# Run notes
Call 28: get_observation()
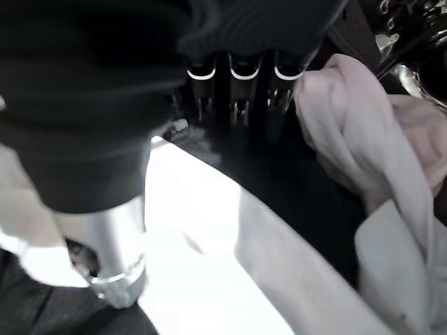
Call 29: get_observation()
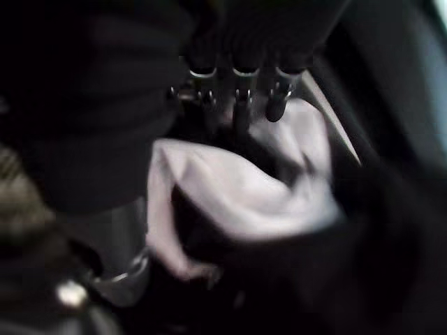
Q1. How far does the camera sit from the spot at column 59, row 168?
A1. 6.6 centimetres.

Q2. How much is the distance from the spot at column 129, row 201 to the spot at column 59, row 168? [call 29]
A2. 2.5 centimetres.

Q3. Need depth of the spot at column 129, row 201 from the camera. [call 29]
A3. 8.4 centimetres.

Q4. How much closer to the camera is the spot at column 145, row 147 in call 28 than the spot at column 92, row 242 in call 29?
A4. 2.2 centimetres.

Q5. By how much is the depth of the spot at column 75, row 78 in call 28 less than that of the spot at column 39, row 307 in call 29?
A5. 12.4 centimetres.

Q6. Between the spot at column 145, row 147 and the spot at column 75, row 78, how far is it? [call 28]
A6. 2.5 centimetres.

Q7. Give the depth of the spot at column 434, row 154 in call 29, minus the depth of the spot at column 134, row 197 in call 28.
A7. 9.3 centimetres.

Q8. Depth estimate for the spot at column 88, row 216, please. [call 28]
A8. 7.3 centimetres.

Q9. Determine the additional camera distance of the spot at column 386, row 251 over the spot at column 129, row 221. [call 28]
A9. 2.8 centimetres.

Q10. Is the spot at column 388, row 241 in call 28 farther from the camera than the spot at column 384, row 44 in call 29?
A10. No.

